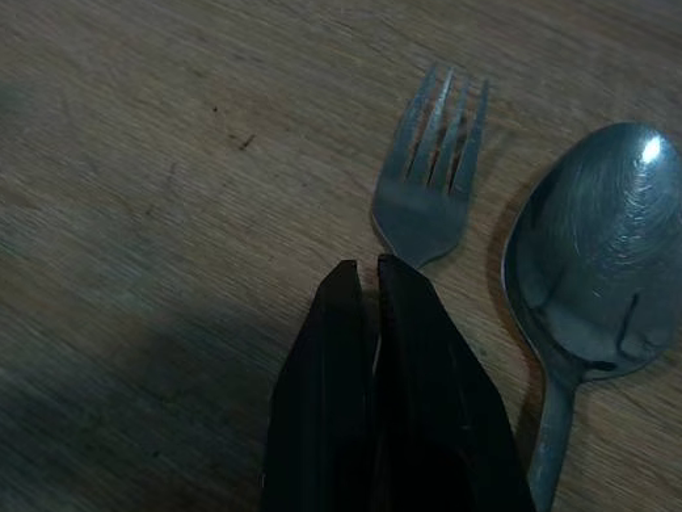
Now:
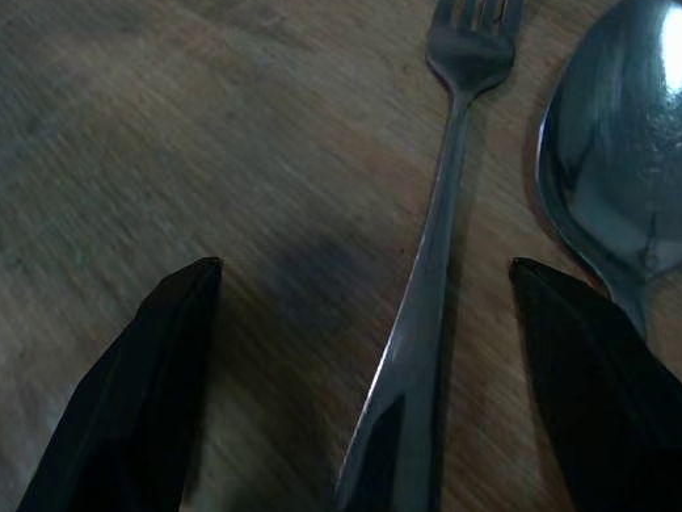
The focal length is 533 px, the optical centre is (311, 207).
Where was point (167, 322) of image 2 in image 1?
on the gripper
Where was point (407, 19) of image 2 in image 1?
[147, 151]
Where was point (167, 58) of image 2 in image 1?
out of view
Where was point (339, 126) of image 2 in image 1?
[68, 300]
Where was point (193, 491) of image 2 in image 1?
out of view
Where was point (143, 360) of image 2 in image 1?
on the gripper
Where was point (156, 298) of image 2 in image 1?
on the gripper
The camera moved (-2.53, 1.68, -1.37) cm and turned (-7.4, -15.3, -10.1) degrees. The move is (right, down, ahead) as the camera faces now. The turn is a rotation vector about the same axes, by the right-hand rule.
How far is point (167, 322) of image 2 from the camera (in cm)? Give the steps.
In image 1: it moves with the camera, so can't triangulate
Depth ≈ 8.0 cm
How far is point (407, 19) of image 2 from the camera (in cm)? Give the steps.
In image 1: (147, 151)
Lens distortion: small
With the camera's turn undone = (147, 151) rotated by (7.4, 15.3, 10.1) degrees = (310, 69)
Disparity in x = 310 - 407 = -97 px
Pixels from centre = 310 - 311 = -1 px
Depth = (focal length × move right - pixels from centre × move ahead) / disparity = (533 × (-2.53) - (-1) × (-1.37)) / (-97) = (-1348.49 - 1.37) / (-97) = -1349.86 / (-97) = 13.9 cm
